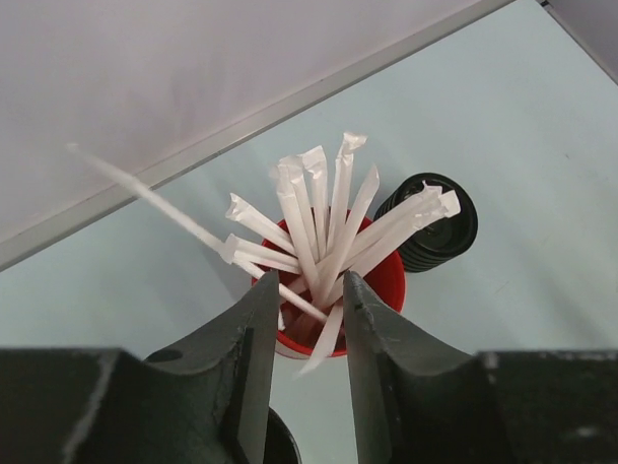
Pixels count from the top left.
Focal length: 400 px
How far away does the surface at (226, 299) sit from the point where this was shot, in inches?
Estimated at 15.8 inches.

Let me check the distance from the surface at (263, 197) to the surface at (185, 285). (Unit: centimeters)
About 12.5 centimeters.

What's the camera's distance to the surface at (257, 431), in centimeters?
Maybe 8.3 centimeters.

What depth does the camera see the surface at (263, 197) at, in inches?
About 17.4 inches.

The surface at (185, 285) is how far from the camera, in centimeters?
40.0 centimeters.

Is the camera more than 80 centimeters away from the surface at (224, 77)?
no

